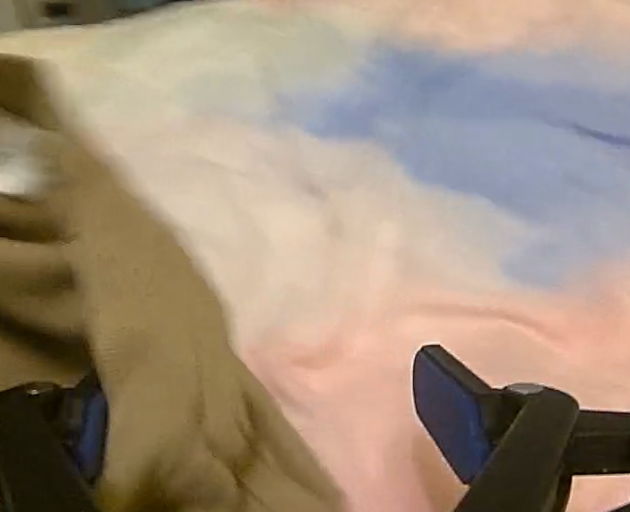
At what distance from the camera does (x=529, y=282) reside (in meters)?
0.27

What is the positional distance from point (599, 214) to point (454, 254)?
7.8 centimetres

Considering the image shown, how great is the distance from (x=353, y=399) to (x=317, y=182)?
0.14m

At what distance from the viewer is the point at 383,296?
0.28 m

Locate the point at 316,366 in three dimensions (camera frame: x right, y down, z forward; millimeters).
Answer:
(1, 41, 248)

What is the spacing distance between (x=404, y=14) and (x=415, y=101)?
13.4cm

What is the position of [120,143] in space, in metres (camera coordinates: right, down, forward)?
(-0.117, -0.067, 0.385)

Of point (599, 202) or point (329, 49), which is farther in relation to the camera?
point (329, 49)

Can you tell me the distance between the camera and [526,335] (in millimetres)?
251

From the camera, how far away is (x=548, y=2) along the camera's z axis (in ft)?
1.58

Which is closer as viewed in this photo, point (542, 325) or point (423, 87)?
point (542, 325)

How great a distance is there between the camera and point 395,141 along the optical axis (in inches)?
14.21

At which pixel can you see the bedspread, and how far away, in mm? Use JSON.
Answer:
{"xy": [582, 228], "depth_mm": 294}

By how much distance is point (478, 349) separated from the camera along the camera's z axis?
24.9 centimetres

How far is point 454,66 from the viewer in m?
0.42

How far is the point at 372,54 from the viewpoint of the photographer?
44.0 cm

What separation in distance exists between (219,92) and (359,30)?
0.415 feet

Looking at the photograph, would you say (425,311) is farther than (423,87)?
No
